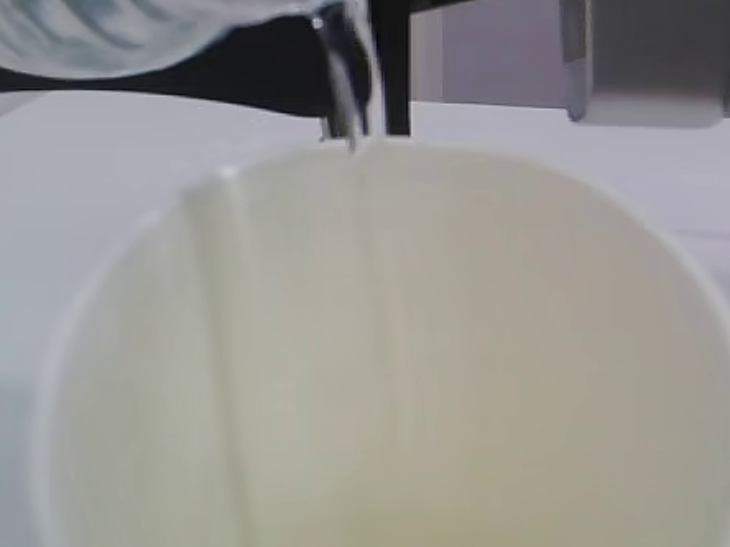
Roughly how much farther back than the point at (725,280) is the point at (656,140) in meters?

0.146 m

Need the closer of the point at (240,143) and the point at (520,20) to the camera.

The point at (240,143)

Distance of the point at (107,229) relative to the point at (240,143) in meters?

0.128 m

